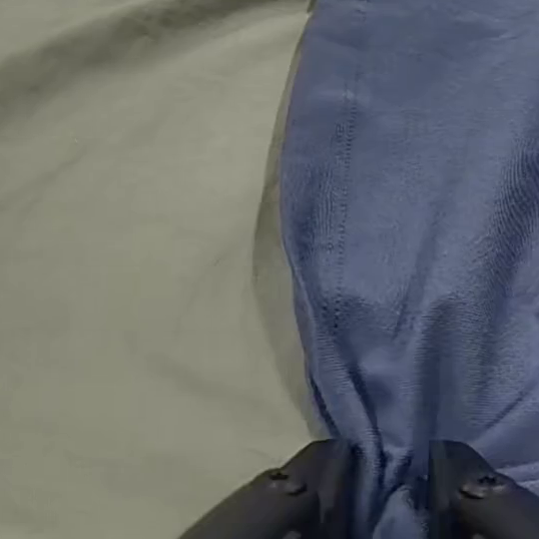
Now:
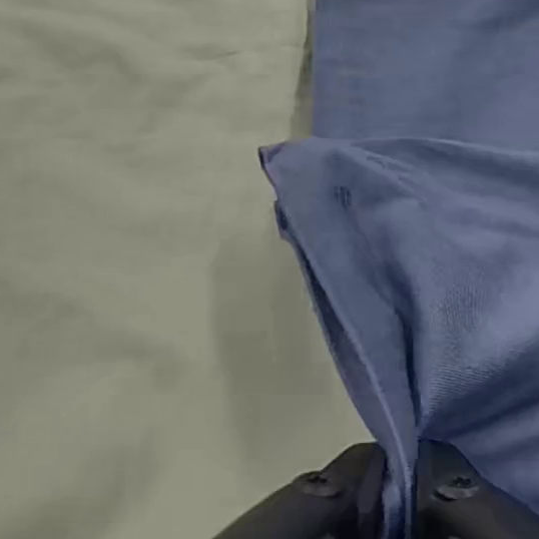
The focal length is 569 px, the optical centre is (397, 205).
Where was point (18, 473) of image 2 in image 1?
[28, 82]
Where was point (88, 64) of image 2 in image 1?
out of view
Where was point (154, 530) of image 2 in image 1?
[136, 114]
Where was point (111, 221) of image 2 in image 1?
out of view
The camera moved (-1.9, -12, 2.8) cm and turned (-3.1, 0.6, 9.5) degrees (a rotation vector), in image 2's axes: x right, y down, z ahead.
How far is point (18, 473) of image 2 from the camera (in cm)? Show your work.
Same point in image 1: (28, 82)
Lens distortion: too large to triangulate
Depth by eye ≈ 14.8 cm
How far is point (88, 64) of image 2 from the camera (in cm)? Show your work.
Same point in image 1: out of view, so can't triangulate
Depth by eye ≈ 29.0 cm
